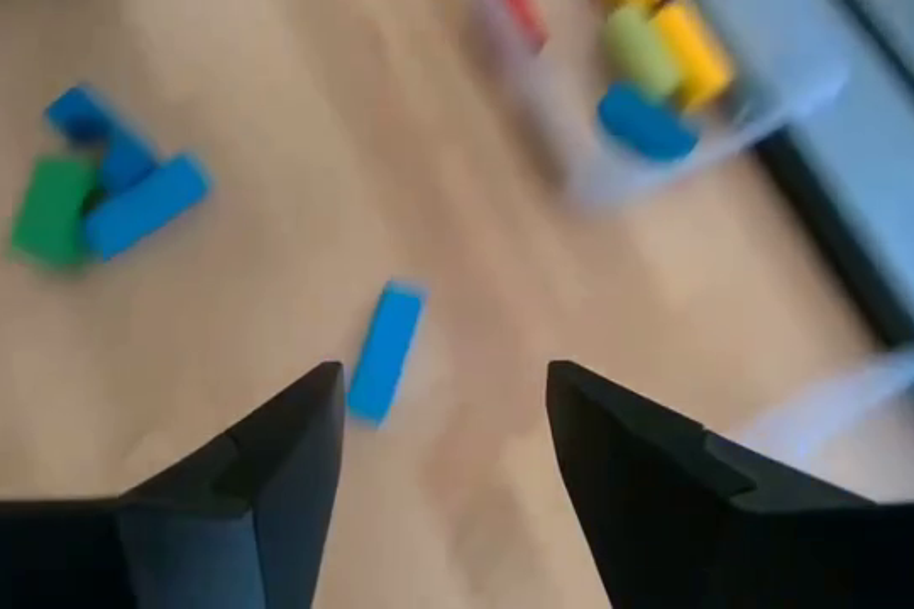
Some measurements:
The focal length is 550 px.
If I put my fingers on the left side of the blue block located at [374, 386], from the camera's view, are they between the blue block located at [374, 386] and the green cylinder located at [637, 49]? no
If you read the image row by row starting at the top edge, which of the green block located at [46, 229] or the blue block located at [374, 386] comes up first? the green block
If I'm looking into the lens and want the blue block located at [374, 386] moved next to the green block located at [46, 229], do I move it to my left or right? right
If the camera were rotated 180 degrees about its viewing axis, would the green block located at [46, 229] appear to the left of the gripper? no
